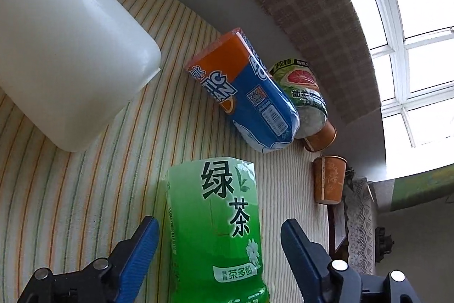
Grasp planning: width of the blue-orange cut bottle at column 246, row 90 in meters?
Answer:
Roughly 0.056 m.
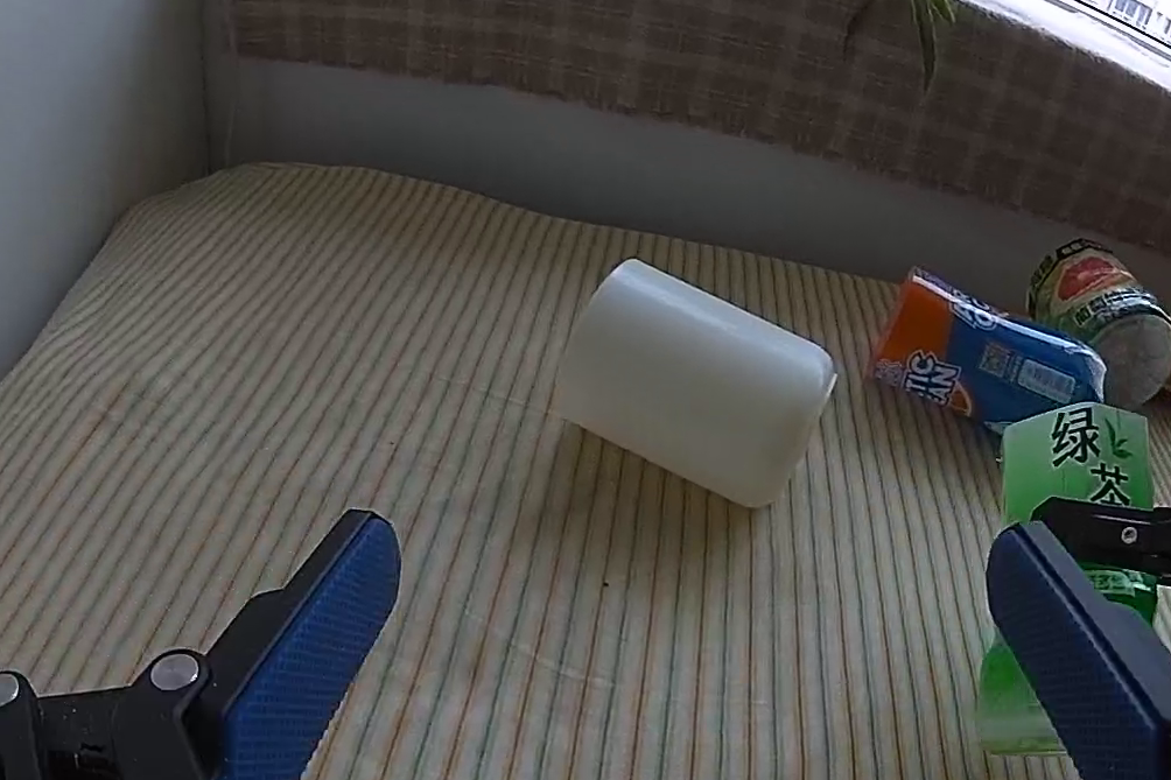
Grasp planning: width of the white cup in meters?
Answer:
Roughly 0.070 m.
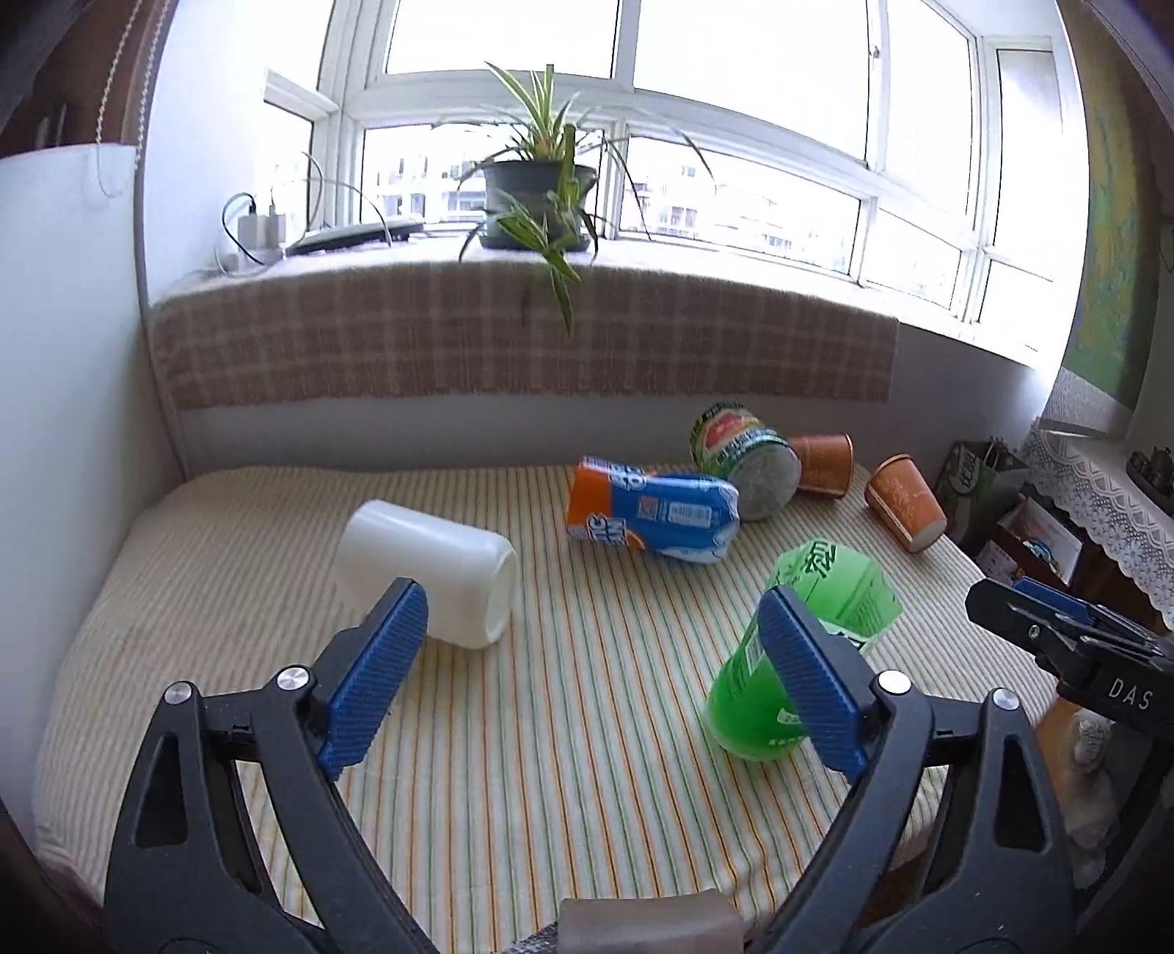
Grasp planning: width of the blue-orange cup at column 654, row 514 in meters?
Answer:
Roughly 0.058 m.
